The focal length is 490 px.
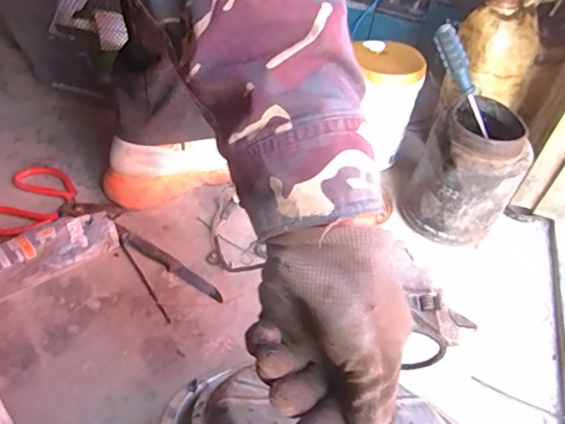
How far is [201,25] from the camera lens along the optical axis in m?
0.28

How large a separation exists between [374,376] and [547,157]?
556 mm

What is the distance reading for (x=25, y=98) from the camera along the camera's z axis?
86.8 cm

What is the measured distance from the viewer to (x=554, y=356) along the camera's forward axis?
1.958 ft

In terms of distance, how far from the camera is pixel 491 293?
2.220 feet

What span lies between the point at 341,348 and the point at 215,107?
6.72 inches

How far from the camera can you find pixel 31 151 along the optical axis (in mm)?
779

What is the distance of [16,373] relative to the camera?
0.53 m

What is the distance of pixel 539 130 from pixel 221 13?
0.59m

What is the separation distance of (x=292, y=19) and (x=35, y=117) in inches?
28.04

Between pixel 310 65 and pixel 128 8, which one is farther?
pixel 128 8

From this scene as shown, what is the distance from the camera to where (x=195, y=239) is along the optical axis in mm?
682

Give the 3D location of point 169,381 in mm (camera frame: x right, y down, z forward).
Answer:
(-123, 185, 540)

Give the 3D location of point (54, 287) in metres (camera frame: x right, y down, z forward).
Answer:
(-0.283, 0.093, 0.611)

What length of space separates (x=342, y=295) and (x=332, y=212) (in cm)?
4.4

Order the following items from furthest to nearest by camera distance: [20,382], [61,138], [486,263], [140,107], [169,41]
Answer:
[61,138] → [486,263] → [140,107] → [20,382] → [169,41]

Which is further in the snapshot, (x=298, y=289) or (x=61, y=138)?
(x=61, y=138)

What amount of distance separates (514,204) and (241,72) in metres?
0.61

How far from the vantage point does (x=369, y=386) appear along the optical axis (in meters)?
0.26

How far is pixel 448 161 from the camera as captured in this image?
2.088 feet

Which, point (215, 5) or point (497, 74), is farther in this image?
point (497, 74)

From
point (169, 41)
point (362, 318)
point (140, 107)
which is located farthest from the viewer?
point (140, 107)

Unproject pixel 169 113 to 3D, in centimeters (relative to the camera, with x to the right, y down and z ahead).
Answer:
(-14.5, -12.6, 63.5)
